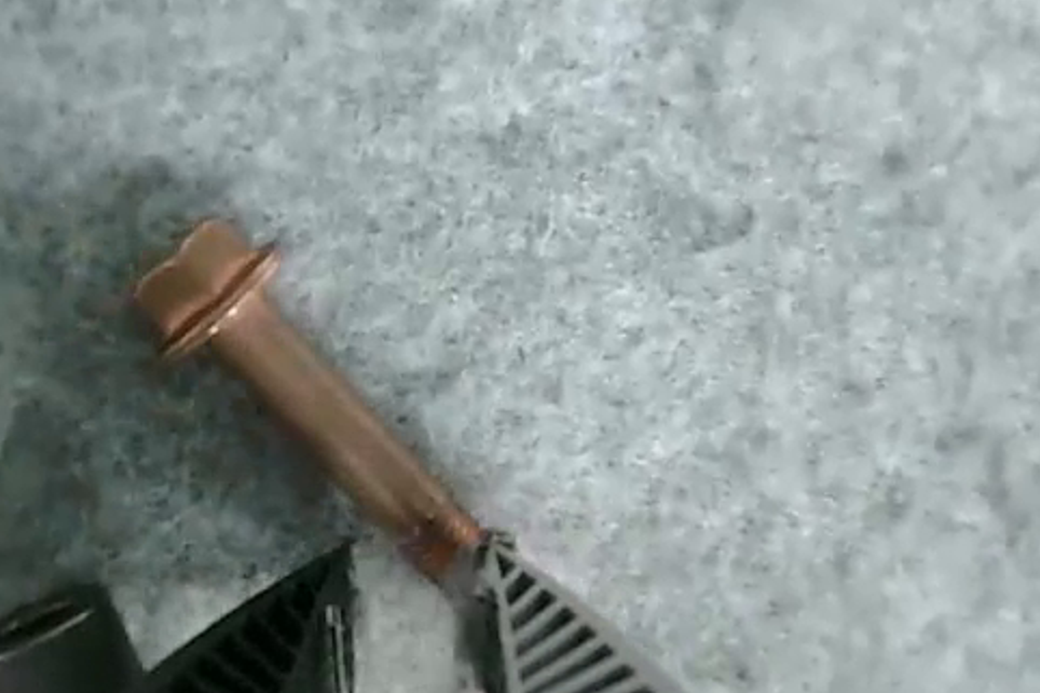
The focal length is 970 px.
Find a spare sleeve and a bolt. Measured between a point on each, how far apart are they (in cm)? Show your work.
Spare sleeve: at (50, 668), depth ~ 11.9 cm
Bolt: at (309, 409), depth ~ 13.0 cm
Offset in the image plane ~ 4.4 cm
Depth offset = 13.0 - 11.9 = 1.1 cm
Straight-line distance = sqrt(offset in the image plane**2 + depth offset**2) = sqrt(4.4**2 + 1.1**2) = 4.5 cm
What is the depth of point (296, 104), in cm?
13.5
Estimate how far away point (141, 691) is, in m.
0.10
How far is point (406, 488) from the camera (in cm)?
13.4
